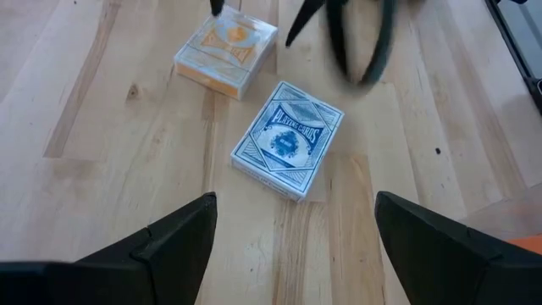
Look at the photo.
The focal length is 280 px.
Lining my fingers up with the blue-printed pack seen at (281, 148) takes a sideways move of 0.004 m to the left.
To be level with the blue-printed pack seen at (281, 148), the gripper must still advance 0.112 m.
